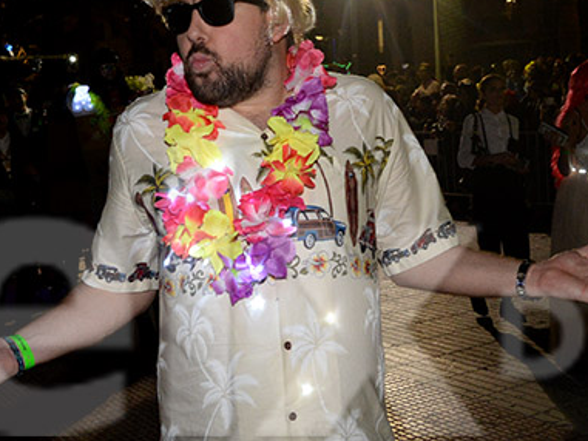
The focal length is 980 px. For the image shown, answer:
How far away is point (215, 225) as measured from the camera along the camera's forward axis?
2363 mm

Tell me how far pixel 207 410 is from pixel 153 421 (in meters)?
3.95

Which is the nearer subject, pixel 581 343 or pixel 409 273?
pixel 409 273

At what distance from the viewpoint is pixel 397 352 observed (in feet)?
24.3

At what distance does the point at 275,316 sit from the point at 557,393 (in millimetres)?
4292

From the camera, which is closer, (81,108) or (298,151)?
(298,151)

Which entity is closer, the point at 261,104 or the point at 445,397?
the point at 261,104

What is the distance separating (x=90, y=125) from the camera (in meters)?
8.71

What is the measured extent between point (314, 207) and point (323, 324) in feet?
0.94

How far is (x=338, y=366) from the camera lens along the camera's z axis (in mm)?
2299

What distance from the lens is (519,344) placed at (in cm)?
730

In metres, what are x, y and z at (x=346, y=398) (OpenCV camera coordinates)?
(0.12, 0.42, 2.29)

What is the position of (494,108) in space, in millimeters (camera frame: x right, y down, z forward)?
(1725, -961, 8300)

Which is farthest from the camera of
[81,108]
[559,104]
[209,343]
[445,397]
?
[559,104]

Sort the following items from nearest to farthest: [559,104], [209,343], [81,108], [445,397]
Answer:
[209,343] < [445,397] < [81,108] < [559,104]

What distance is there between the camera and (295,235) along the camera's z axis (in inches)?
92.1

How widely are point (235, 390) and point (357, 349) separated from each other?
303mm

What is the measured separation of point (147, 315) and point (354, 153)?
6.37m

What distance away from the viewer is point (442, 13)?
780 inches

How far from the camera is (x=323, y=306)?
2.31m

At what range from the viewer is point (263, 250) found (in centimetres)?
231

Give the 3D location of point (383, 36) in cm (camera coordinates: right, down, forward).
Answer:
(421, -867, 4563)

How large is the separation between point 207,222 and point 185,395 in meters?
0.41
